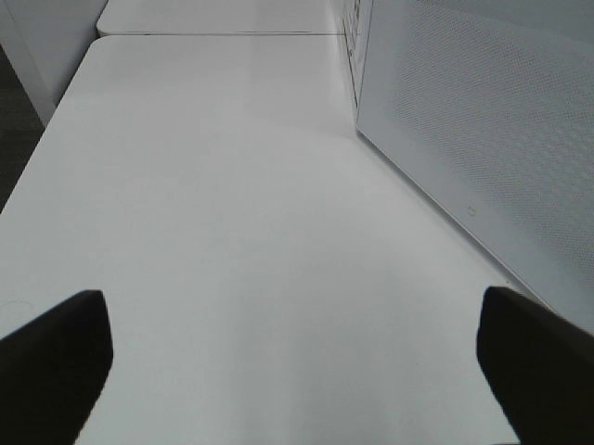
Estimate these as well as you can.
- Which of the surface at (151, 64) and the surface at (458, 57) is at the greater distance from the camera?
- the surface at (151, 64)
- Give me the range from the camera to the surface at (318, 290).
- about 15.7 inches
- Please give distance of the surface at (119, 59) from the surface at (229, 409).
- about 20.4 inches
